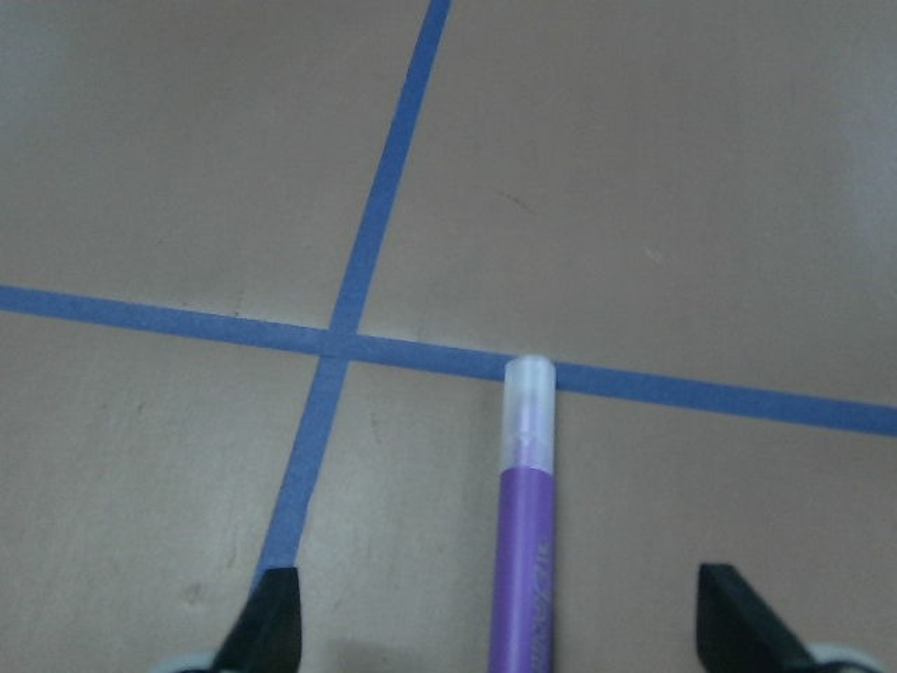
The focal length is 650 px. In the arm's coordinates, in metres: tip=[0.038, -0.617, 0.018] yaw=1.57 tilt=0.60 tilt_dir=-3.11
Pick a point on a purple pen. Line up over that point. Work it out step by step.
Purple pen: at (524, 547)
Going straight down, the gripper lands at: (500, 578)
Gap right in the picture ≈ 0.006 m
Gap up in the picture ≈ 0.007 m
Picture right, in the arm's axes = (cos(yaw), sin(yaw)) = (cos(1.57), sin(1.57)) = (0.001, 1.000)
Picture up, in the arm's axes = (-sin(yaw), cos(yaw)) = (-1.000, 0.001)
Move = gap right × picture right + gap up × picture up = 0.006 × (0.001, 1.000) + 0.007 × (-1.000, 0.001) = (-0.007, 0.006) m
Goal = tip + move = (0.038, -0.617) + (-0.007, 0.006) = (0.031, -0.611) m
Distance to move = √((-0.007)² + 0.006²) = 0.009 m
Lined up before moving (within 0.02 m)? 0.009 < 0.02, so yes
